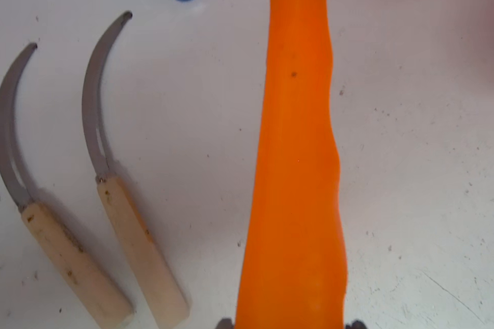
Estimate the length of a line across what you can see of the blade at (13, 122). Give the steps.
True size ≈ 13.6 cm
Opposite edges: (12, 198), (15, 59)
Size in the image = √((15 − 12)² + (198 − 59)²) = 139 px
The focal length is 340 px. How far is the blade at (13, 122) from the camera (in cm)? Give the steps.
Depth = focal length × true size / size in the image = 340 × 13.6 / 139 = 33.3 cm
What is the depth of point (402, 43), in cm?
30.8
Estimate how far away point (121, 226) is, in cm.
27.3
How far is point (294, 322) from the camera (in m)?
0.075
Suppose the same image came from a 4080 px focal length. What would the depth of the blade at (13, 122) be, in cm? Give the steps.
Depth = focal length × true size / size in the image = 4080 × 13.6 / 139 = 399.2 cm
